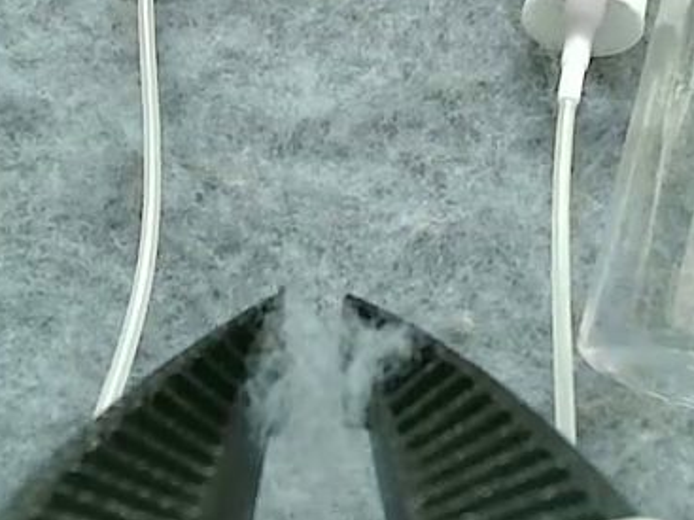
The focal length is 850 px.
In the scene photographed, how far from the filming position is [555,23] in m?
0.17

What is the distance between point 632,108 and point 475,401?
0.290 ft

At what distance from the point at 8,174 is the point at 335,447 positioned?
0.272ft

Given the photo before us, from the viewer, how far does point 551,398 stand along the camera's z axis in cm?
15.9

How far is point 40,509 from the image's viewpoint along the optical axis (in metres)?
0.09

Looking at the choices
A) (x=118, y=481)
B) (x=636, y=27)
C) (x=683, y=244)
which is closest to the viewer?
(x=118, y=481)

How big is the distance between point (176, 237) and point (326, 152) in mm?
34

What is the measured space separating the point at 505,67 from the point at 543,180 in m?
0.03

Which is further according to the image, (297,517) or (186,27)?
(186,27)

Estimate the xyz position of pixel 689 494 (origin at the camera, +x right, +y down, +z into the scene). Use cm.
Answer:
(6.0, 4.1, 15.5)

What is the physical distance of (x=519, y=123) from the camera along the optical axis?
172 mm

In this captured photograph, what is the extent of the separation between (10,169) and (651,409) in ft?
0.43

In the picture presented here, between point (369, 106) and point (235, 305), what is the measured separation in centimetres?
4.9

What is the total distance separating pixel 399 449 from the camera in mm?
105

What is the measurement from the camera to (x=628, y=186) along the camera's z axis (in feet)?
0.53

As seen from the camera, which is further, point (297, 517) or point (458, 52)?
point (458, 52)

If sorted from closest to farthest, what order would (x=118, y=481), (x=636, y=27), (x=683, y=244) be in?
(x=118, y=481), (x=683, y=244), (x=636, y=27)

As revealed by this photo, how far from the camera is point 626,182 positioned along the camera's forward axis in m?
0.17

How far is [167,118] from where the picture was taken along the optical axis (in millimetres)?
172

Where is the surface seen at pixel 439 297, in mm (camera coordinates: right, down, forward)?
(18, 7, 163)

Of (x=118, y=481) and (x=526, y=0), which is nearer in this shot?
(x=118, y=481)

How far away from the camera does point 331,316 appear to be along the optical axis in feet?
0.53

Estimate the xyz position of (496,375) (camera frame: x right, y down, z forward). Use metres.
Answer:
(0.027, 0.021, 0.160)
